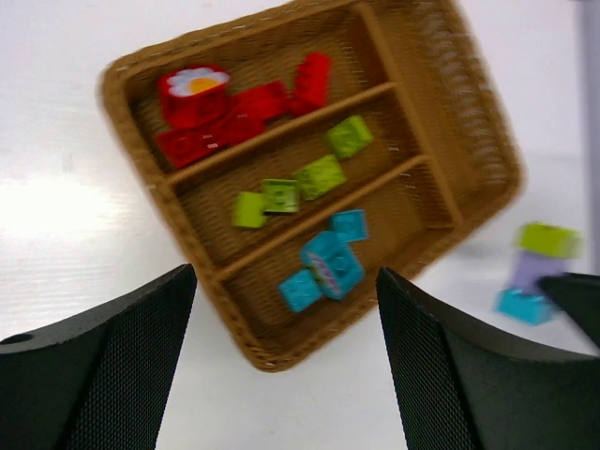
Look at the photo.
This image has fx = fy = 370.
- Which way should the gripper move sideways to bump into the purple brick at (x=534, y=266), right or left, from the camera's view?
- right
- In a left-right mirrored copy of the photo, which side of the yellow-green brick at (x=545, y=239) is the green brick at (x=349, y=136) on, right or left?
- right
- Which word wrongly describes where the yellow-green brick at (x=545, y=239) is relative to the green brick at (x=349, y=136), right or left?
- left
